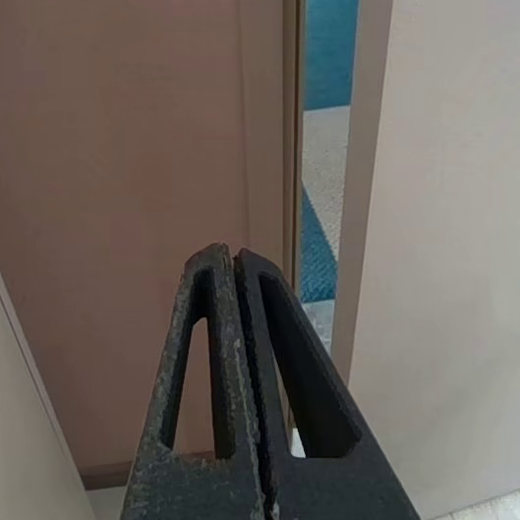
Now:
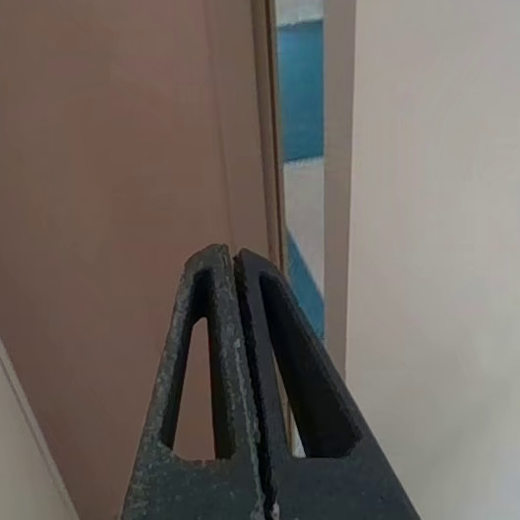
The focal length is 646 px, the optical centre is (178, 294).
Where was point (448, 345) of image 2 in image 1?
[464, 294]
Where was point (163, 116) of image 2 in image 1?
[176, 38]
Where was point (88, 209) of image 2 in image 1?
[93, 138]
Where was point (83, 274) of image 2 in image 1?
[84, 207]
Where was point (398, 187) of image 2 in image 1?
[426, 117]
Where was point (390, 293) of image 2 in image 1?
[408, 235]
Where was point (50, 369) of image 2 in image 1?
[47, 306]
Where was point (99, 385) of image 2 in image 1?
[97, 326]
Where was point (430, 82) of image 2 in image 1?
out of view
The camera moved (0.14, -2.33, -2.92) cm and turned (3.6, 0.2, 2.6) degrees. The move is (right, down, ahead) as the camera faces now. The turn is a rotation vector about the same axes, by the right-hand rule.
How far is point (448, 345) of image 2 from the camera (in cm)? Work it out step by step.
In image 1: (464, 294)
Lens distortion: small
With the camera's turn undone = (464, 294) rotated by (-3.6, -0.2, -2.6) degrees = (462, 322)
Disparity in y = 322 - 345 = -23 px
Pixels from centre = 322 - 294 = 28 px
Depth = (focal length · move down - pixels from centre · move ahead) / disparity = (646 · (-2.33) - 28 · (-2.92)) / (-23) = (-1505.18 - (-81.76)) / (-23) = -1423.42 / (-23) = 61.9 cm
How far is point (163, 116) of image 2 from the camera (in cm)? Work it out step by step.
In image 1: (176, 38)
Lens distortion: small
With the camera's turn undone = (176, 38) rotated by (-3.6, -0.2, -2.6) degrees = (163, 84)
Disparity in y = 84 - 116 = -32 px
Pixels from centre = 84 - 294 = -210 px
Depth = (focal length · move down - pixels from centre · move ahead) / disparity = (646 · (-2.33) - (-210) · (-2.92)) / (-32) = (-1505.18 - 613.2) / (-32) = -2118.38 / (-32) = 66.2 cm
